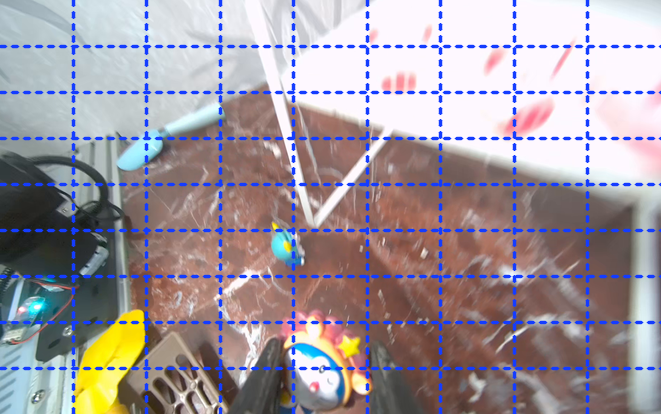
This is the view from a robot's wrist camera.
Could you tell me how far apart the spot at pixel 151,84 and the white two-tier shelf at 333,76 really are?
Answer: My estimate is 512 millimeters.
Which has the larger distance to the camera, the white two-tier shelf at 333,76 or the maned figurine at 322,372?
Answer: Farther: the white two-tier shelf
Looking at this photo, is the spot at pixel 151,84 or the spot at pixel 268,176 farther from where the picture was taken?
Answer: The farther one is the spot at pixel 151,84.
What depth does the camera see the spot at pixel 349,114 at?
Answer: It's roughly 148 millimeters from the lens.
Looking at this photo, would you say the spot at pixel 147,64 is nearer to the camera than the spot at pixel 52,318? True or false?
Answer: False
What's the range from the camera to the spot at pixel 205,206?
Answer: Depth: 333 millimeters.
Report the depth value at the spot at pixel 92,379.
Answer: Maybe 184 millimeters.
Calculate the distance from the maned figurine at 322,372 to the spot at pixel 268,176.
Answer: They're about 305 millimeters apart.
